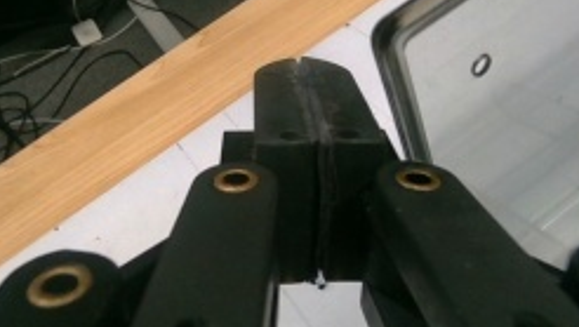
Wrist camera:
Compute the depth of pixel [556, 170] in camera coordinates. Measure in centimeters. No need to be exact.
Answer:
Roughly 22 centimeters.
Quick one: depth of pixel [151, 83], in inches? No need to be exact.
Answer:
Around 14 inches.
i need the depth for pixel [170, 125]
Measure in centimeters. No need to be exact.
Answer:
Depth: 32 centimeters.
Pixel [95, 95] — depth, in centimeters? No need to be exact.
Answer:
Pixel [95, 95] sits about 139 centimeters away.
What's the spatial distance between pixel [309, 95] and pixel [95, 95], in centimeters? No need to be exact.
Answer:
Somewhere around 140 centimeters.
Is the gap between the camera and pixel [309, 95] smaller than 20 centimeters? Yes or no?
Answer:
Yes.
